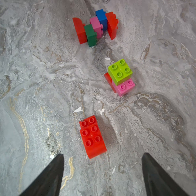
The loose red brick at pixel [92, 136] lies to the gripper's left.
For the fingertips to be even with the loose red brick at pixel [92, 136], the arm must advance 8 centimeters.
